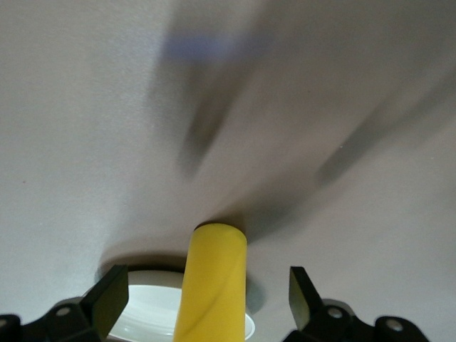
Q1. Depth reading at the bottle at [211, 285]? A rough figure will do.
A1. about 184 mm

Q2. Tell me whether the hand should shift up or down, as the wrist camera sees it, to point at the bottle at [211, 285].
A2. down

